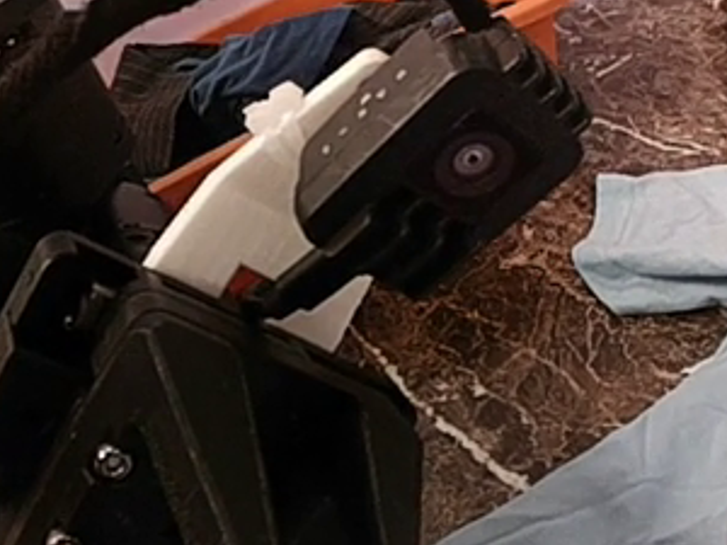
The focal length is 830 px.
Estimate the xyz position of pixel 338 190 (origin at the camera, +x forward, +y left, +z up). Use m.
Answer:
(0.149, 0.005, 0.015)

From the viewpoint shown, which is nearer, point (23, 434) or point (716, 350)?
point (23, 434)

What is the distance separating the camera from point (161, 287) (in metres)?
0.16

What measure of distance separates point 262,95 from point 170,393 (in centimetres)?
43.0

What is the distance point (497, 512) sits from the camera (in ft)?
1.03

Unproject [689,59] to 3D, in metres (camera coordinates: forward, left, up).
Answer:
(0.569, -0.238, 0.161)

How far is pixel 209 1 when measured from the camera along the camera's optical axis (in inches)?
26.17

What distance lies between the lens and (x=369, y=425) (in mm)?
168

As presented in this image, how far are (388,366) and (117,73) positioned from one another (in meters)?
0.37

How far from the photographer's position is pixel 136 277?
16.3 cm

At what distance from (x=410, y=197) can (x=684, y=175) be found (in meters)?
0.34

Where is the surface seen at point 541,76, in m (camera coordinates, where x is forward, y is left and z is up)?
(0.139, -0.031, 0.034)

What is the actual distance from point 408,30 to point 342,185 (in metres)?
0.45

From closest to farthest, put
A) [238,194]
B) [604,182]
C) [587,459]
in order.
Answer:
[238,194] → [587,459] → [604,182]

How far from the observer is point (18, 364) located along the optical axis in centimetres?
15.0

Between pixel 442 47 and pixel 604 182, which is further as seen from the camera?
pixel 604 182

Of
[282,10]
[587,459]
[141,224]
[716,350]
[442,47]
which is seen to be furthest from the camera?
[282,10]

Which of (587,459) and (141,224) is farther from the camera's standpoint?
(587,459)

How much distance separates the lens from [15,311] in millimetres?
154

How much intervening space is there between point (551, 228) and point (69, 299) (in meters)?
0.35

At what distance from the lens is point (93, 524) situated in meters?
0.14

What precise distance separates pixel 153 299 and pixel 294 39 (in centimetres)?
41.8

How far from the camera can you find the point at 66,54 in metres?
0.10
